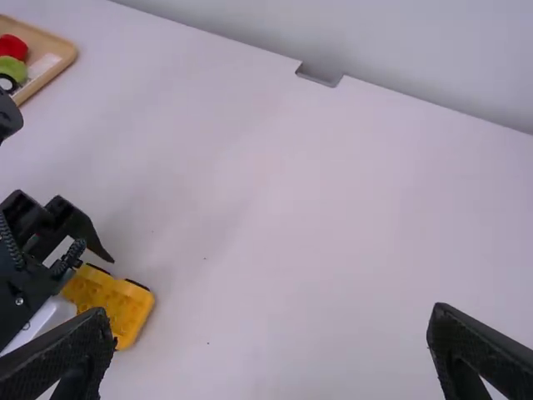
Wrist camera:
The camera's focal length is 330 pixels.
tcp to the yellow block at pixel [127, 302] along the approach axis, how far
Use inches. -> 6.4 in
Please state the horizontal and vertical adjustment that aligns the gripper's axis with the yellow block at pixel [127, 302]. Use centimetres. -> 13.3 cm to the left and 14.3 cm down
